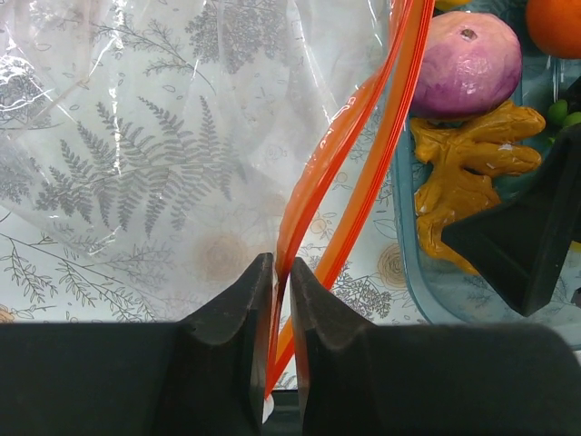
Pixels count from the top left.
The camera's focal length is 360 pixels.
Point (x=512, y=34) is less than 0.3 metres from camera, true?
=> Yes.
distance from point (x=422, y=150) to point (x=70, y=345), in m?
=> 0.265 metres.
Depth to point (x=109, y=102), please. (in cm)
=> 25.1 centimetres.
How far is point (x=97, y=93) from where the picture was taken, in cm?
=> 24.9 centimetres.
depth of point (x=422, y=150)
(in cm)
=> 25.8 centimetres.
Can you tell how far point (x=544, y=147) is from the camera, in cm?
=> 28.1 centimetres.
